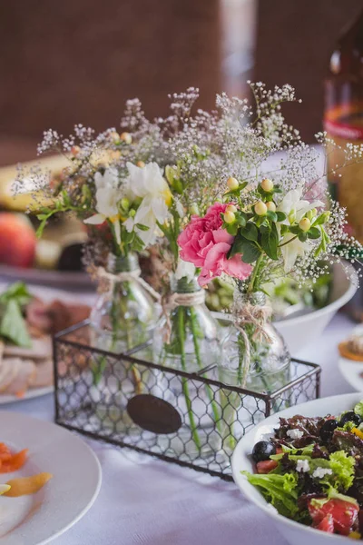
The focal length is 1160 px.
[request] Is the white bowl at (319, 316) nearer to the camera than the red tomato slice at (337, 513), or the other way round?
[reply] The red tomato slice, I think.
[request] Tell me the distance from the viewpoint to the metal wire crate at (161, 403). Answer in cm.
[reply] The depth is 94.1 cm.
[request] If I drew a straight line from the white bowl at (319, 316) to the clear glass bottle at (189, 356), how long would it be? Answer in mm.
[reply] My estimate is 163 mm.
